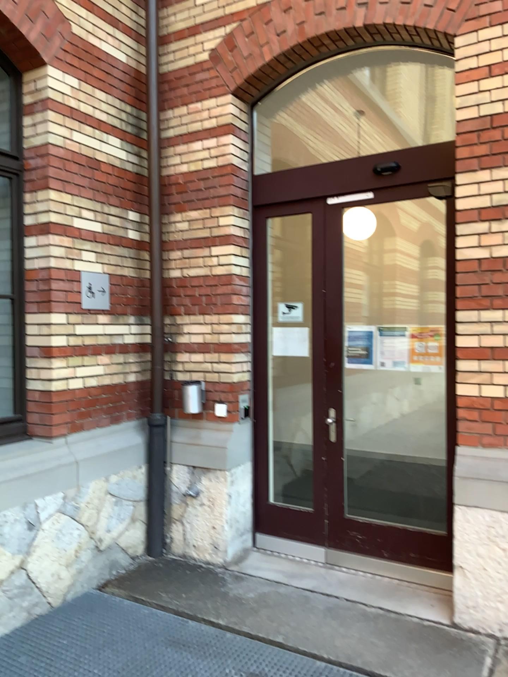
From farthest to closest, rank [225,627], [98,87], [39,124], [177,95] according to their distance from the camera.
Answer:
[177,95] > [98,87] > [39,124] > [225,627]

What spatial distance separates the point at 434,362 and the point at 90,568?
2.62 m

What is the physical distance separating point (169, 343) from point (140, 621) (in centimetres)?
188

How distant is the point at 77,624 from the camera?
3.15 m

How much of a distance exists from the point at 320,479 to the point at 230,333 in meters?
1.20

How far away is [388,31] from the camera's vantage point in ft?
11.3

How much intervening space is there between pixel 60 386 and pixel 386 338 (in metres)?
2.16

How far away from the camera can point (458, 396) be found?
3.18m

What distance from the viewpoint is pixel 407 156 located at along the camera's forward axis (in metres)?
3.59

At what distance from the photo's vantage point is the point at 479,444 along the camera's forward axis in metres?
3.10

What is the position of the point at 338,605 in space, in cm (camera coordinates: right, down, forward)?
(50, 160, 326)

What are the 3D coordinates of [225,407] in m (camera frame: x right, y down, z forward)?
(-0.20, 0.54, 3.97)

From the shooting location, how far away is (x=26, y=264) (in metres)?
3.54

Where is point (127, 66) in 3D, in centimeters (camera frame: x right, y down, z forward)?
(-93, -195, 412)

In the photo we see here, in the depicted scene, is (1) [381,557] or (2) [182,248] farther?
(2) [182,248]

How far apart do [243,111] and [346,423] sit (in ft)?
7.77

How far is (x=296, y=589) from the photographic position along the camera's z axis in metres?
3.45

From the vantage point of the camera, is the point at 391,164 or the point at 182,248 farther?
the point at 182,248

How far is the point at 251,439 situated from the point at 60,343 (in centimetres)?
153

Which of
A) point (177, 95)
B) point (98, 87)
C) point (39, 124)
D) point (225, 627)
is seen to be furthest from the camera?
point (177, 95)

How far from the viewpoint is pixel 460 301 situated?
125 inches

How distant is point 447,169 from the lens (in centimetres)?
346

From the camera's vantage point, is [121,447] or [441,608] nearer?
[441,608]
